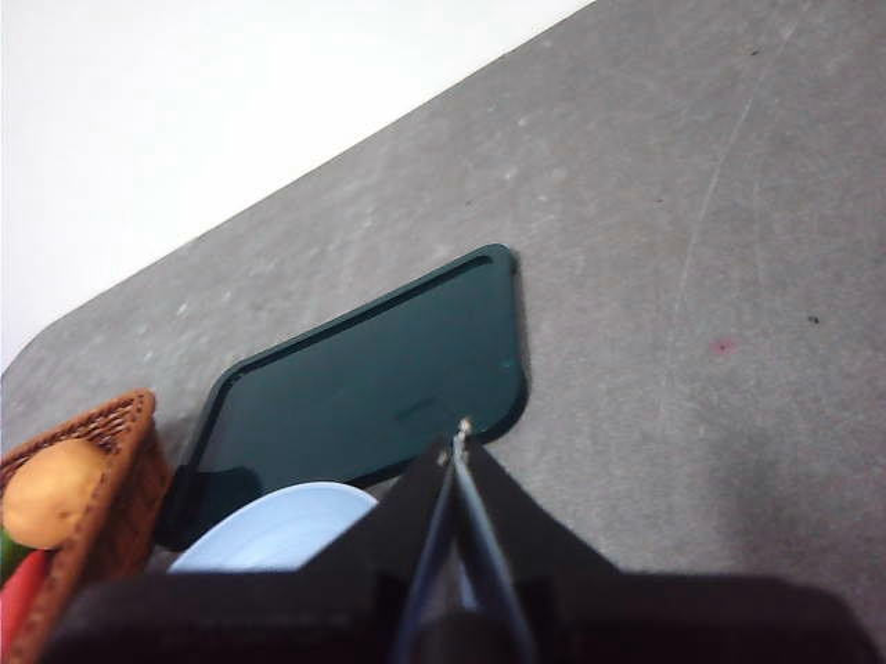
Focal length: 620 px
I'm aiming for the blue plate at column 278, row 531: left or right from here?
left
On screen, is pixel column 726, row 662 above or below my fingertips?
below
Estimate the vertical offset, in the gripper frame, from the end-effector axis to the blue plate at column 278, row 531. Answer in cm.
down by 14.2 cm
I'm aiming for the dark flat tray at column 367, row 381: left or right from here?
left
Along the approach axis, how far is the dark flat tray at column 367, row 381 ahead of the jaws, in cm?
25.0 cm
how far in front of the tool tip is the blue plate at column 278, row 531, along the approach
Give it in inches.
6.3 in
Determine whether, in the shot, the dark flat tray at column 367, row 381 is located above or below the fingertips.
above
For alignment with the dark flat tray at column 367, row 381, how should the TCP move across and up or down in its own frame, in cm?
left by 5.5 cm, down by 10.0 cm
